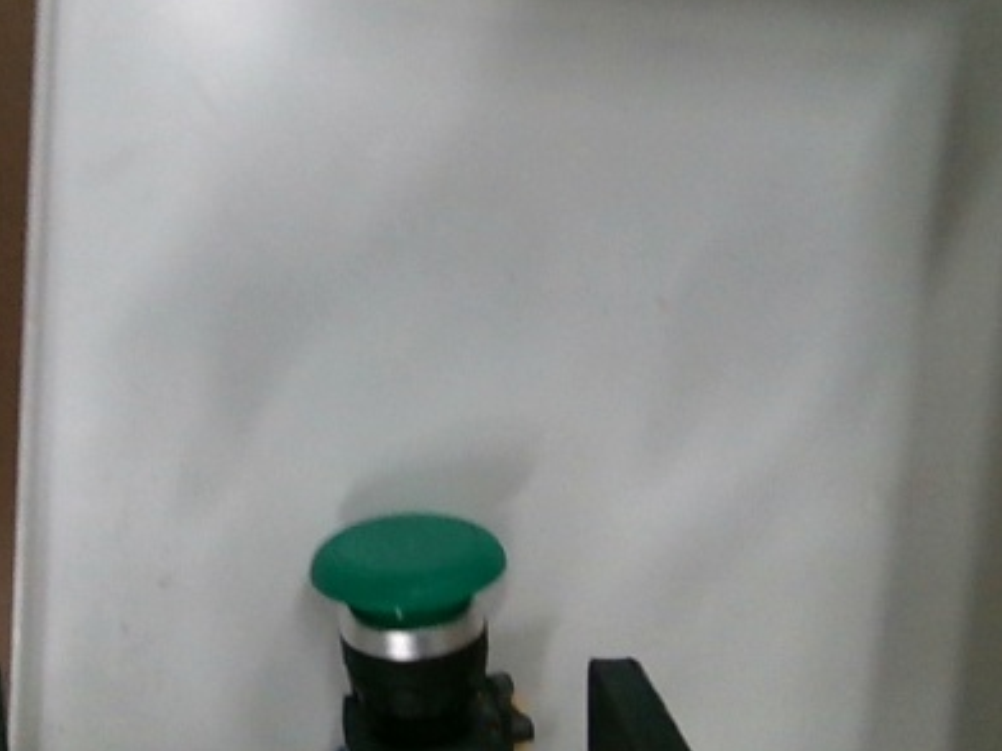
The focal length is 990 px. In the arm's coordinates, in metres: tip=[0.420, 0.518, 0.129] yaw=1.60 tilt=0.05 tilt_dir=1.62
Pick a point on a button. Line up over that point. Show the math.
Button: at (407, 711)
Spot straight below the gripper: (297, 583)
Gap right in the picture ≈ 0.020 m
Gap up in the picture ≈ -0.019 m
Picture right, in the arm's axes = (cos(yaw), sin(yaw)) = (cos(1.60), sin(1.60)) = (-0.029, 1.000)
Picture up, in the arm's axes = (-sin(yaw), cos(yaw)) = (-1.000, -0.029)
Move = gap right * picture right + gap up * picture up = 0.020 * (-0.029, 1.000) + (-0.019) * (-1.000, -0.029) = (0.018, 0.021) m
Target = tip + move = (0.420, 0.518) + (0.018, 0.021) = (0.438, 0.539) m
Distance to move = sqrt(0.018^2 + 0.021^2) = 0.028 m
Lined up already (within 0.02 m)? 0.028 >= 0.02, so no
